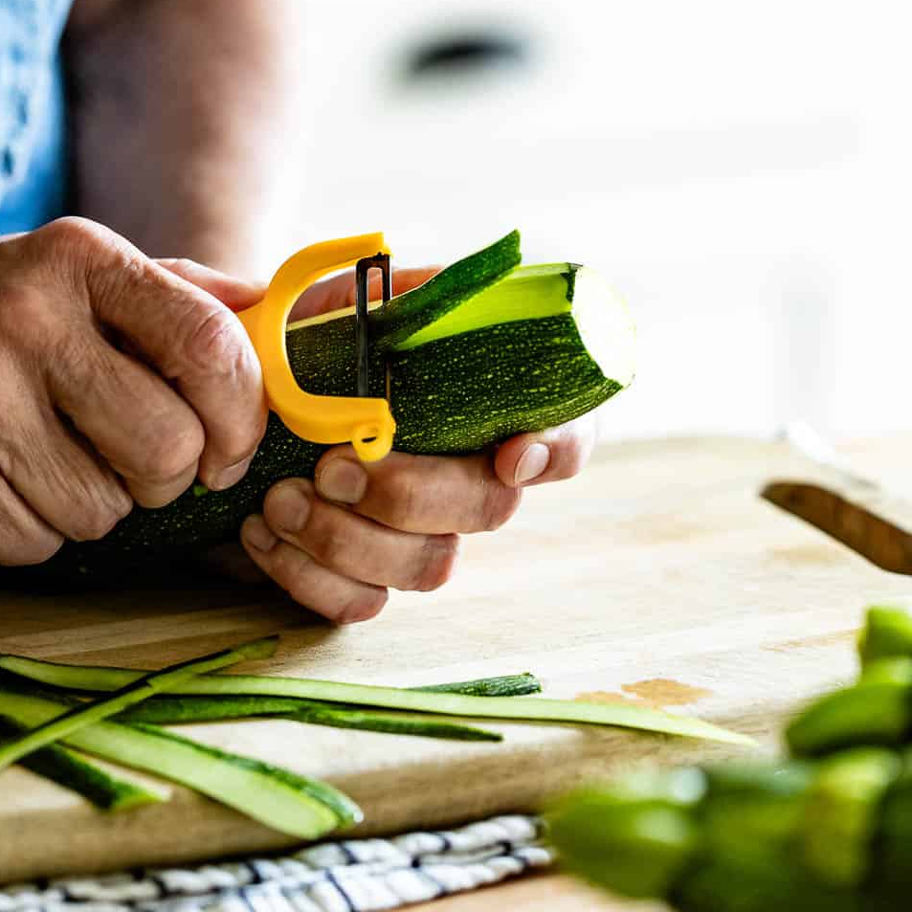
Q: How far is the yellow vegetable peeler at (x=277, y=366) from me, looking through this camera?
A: Close to 0.695 m.
